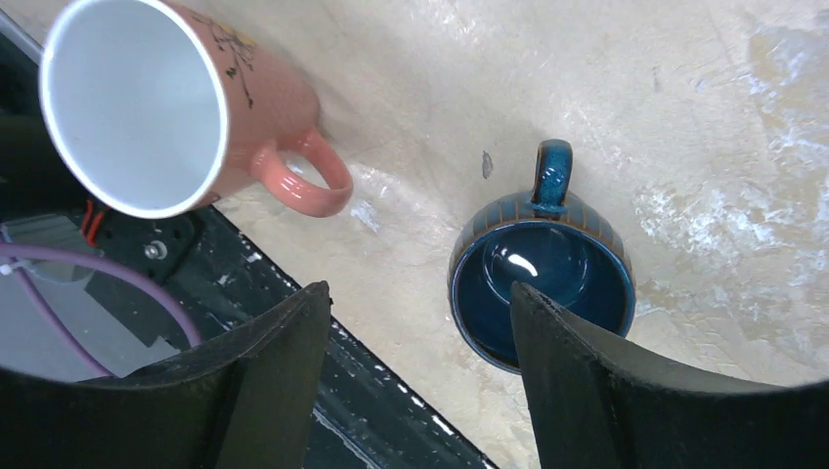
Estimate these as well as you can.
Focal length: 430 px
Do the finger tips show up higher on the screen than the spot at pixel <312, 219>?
No.

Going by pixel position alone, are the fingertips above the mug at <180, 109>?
No.

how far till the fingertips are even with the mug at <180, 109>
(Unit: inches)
4.5 in in the pointing direction.

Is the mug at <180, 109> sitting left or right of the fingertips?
Hmm, left.

